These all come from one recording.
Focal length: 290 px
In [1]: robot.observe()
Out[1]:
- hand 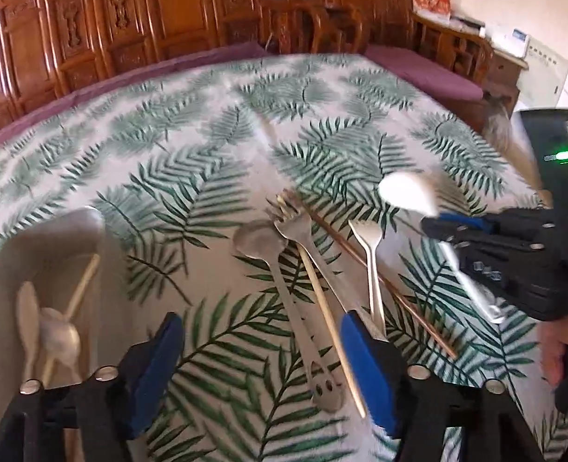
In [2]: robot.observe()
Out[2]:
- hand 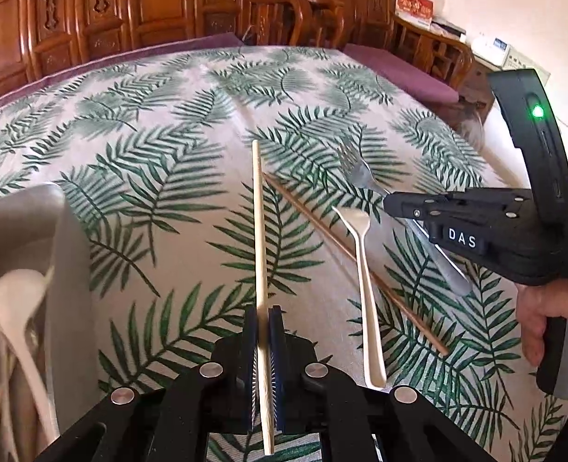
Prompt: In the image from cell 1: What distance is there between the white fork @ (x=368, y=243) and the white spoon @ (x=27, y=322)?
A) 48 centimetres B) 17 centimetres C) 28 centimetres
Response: C

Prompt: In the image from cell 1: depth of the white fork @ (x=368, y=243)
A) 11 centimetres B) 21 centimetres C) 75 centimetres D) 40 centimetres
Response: B

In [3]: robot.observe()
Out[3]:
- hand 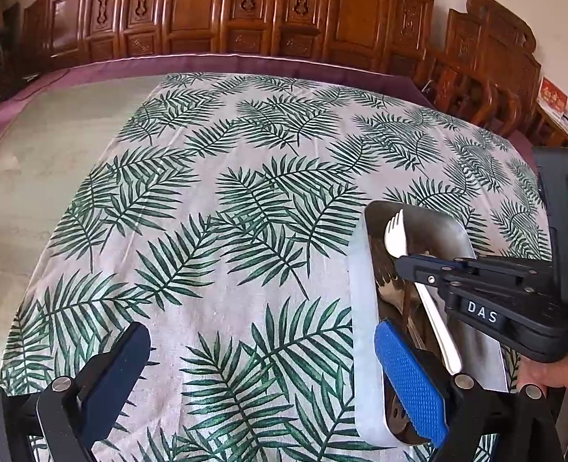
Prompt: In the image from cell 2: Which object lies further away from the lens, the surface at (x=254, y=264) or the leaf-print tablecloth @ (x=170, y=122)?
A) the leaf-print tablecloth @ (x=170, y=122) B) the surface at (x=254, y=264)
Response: A

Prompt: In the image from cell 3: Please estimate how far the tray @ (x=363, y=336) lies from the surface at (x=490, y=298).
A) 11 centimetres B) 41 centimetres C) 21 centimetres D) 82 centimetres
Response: A

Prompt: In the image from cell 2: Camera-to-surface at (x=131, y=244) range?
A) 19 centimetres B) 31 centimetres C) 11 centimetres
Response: A

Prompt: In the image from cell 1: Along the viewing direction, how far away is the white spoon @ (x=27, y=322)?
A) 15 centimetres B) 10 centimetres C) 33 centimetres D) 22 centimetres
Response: A

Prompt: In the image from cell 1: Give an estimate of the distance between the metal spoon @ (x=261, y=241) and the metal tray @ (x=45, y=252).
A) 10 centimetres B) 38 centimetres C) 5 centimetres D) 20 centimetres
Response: D

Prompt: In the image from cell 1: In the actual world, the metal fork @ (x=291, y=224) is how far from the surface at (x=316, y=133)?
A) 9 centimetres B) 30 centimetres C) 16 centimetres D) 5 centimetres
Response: C

